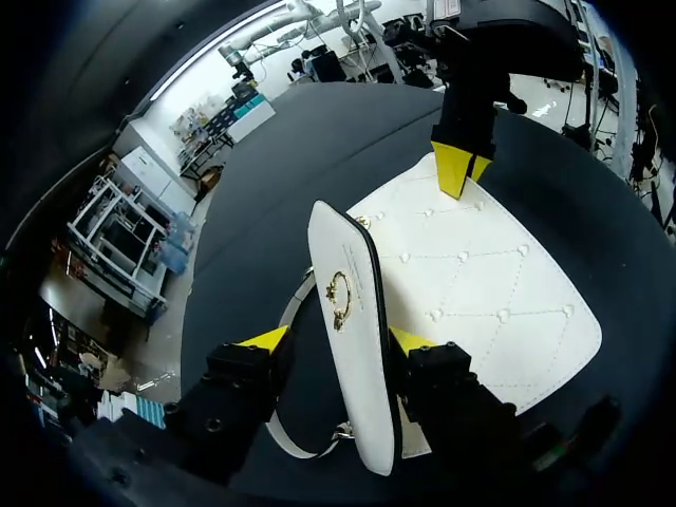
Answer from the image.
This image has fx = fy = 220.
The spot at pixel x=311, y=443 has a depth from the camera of 0.142 meters.
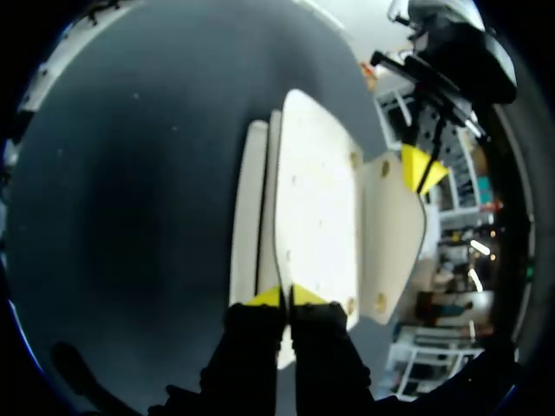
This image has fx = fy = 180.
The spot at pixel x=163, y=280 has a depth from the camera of 0.103 meters.
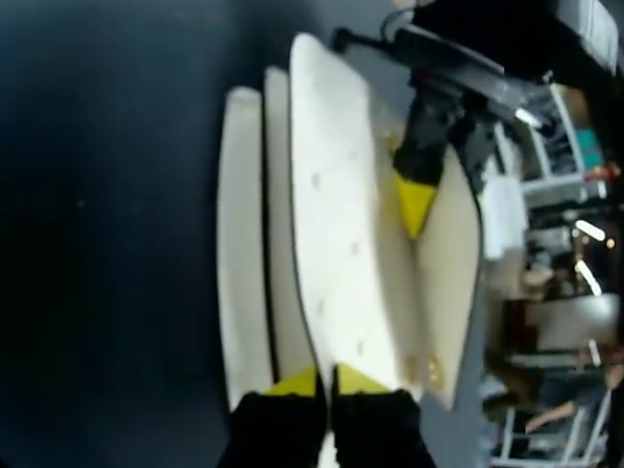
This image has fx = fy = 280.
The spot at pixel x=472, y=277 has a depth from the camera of 0.105 meters.
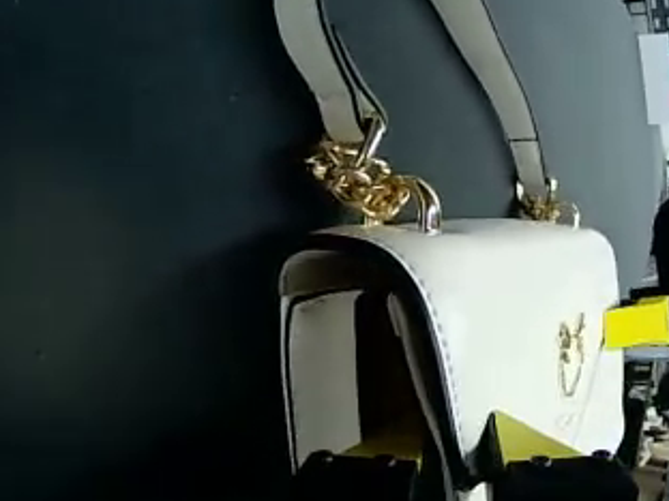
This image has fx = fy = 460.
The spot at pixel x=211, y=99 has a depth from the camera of 0.106 meters.
